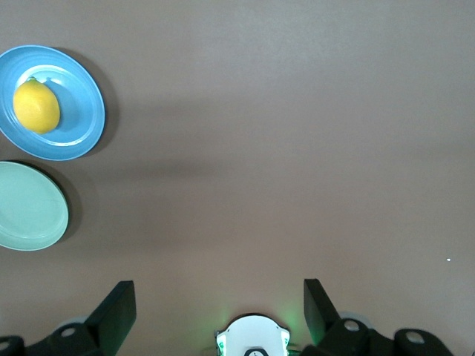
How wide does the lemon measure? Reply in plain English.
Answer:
Roughly 7 centimeters.
